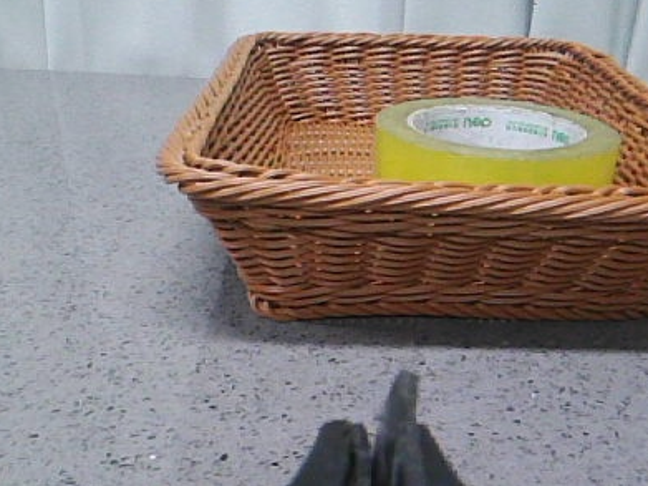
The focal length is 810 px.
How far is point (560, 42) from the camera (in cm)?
57.4
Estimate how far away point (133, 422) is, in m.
0.260
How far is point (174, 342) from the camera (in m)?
0.306
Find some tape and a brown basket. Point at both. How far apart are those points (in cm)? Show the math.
Tape: at (552, 155), depth ~ 32.9 cm
Brown basket: at (269, 155), depth ~ 45.8 cm
Difference across the image ~ 13.5 cm
Depth difference = 45.8 - 32.9 = 12.9 cm
Distance = sqrt(difference across the image**2 + depth difference**2) = sqrt(13.5**2 + 12.9**2) = 18.7 cm
